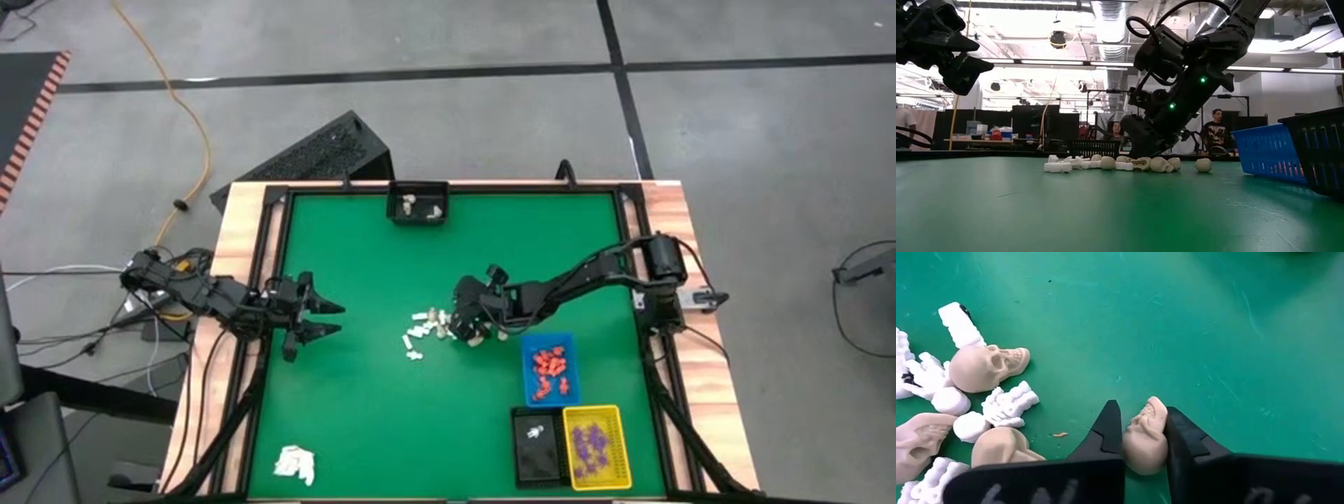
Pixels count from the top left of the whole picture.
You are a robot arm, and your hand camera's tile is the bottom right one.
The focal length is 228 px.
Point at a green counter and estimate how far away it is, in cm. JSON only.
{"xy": [1232, 335], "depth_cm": 12.5}
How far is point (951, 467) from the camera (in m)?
0.080
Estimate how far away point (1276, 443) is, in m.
0.102
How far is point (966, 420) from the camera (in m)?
0.085
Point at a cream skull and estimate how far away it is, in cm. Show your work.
Pixel: (1142, 440)
Opposite edges: (1145, 405), (1145, 475)
Apparent size = 475 - 405 = 70 px
Real size ≈ 2.7 cm
Distance from the camera = focal length * real size / apparent size = 228 * 2.7 / 70 = 8.8 cm
